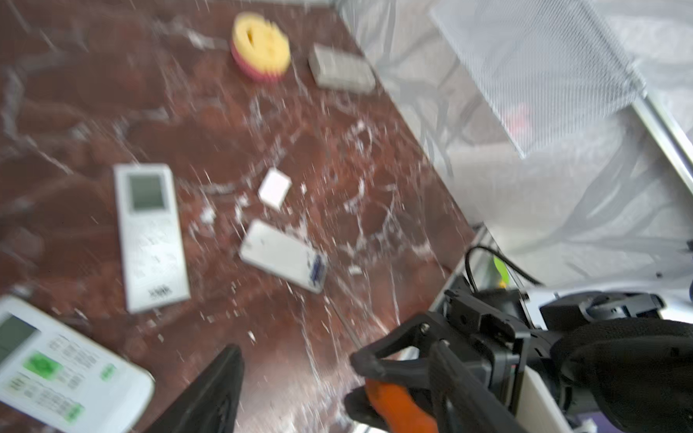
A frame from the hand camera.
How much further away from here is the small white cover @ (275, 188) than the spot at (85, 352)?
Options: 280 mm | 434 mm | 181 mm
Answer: 181 mm
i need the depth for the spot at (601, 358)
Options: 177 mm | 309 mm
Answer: 177 mm
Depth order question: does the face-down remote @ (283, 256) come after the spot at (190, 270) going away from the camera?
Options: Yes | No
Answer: Yes
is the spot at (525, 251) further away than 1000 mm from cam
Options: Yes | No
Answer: No
